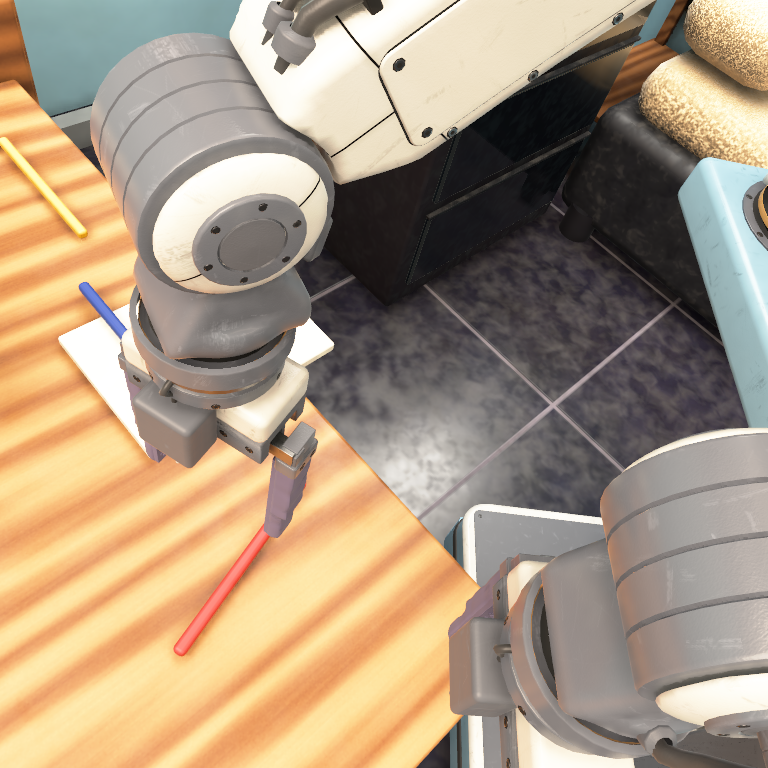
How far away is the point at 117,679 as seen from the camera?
0.513 metres

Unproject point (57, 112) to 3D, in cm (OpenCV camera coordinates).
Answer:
(-92.7, -77.1, 192.1)

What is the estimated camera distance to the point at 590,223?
200.7 centimetres

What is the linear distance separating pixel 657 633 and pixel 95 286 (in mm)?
678

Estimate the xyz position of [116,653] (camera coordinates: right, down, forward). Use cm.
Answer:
(-20.7, 20.8, 52.3)

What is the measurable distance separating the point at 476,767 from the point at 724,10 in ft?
5.490

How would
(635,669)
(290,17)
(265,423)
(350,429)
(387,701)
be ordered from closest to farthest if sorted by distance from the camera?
(635,669), (290,17), (265,423), (387,701), (350,429)

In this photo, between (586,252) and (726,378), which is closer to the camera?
(726,378)

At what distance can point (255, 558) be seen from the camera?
585 millimetres

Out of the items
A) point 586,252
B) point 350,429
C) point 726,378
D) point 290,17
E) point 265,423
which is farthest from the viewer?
point 586,252

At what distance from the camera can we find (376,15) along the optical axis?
0.186m

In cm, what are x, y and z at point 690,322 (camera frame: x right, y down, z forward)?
(89.4, -17.9, 197.4)

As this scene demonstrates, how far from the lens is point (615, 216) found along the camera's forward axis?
76.05 inches

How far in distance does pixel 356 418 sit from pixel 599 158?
1.017 m

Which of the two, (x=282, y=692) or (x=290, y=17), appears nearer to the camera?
(x=290, y=17)

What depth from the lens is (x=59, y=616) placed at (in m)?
0.529

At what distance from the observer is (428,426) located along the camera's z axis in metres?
1.594

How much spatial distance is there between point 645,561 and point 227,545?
0.472 m

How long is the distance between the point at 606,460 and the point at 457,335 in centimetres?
48.4

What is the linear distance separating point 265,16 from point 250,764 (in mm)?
497

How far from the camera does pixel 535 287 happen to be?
6.315ft

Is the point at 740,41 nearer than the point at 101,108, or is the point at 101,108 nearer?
the point at 101,108

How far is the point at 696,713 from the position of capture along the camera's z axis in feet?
0.526
